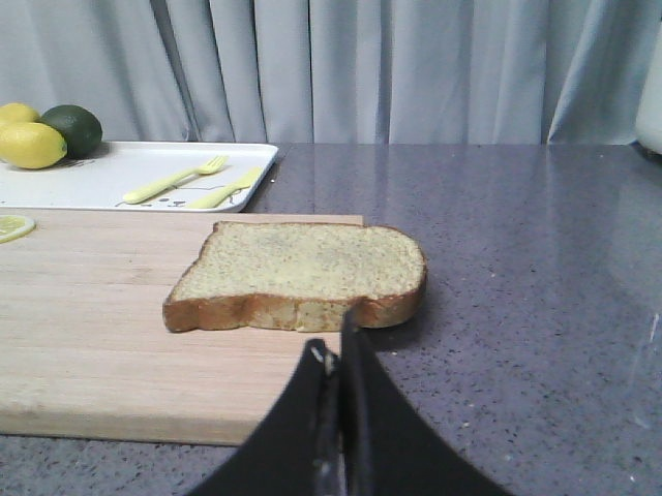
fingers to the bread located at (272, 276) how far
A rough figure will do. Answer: ~179 mm
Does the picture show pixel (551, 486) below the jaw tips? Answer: yes
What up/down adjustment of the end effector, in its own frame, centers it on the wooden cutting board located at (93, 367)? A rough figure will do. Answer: 73 mm down
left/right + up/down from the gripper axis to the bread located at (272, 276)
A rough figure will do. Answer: 36 mm left, then 53 mm down
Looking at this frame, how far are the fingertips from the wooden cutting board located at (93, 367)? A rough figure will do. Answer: ~174 mm
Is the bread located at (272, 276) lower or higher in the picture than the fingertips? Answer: higher
